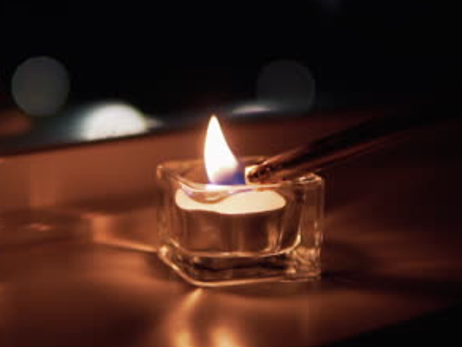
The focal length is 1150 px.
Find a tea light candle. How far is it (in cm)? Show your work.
Location: (230, 208)
Edge pixels: (211, 118), (247, 251)
Apparent span = √((247 - 211)² + (251 - 118)²) = 138 px
True span ≈ 4.2 cm
Distance = focal length · true span / apparent span = 1150 · 4.2 / 138 = 35.0 cm
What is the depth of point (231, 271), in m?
0.35
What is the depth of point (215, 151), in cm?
36.6
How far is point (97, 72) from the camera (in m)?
0.52
